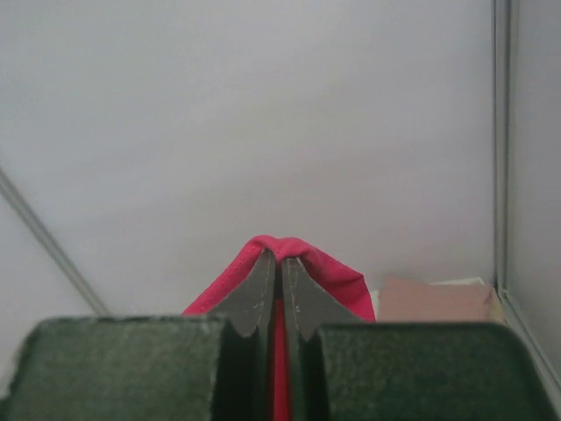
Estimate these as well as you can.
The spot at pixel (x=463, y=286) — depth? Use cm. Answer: 93.1 centimetres.
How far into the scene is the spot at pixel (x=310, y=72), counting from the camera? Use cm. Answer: 70.0 centimetres.
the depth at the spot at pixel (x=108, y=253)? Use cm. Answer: 104.5 centimetres.
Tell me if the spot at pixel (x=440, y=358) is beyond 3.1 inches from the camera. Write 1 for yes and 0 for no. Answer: 0
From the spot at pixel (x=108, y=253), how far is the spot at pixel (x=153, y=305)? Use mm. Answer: 243 millimetres.
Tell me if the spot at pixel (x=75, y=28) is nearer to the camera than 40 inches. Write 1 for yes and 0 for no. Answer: 1
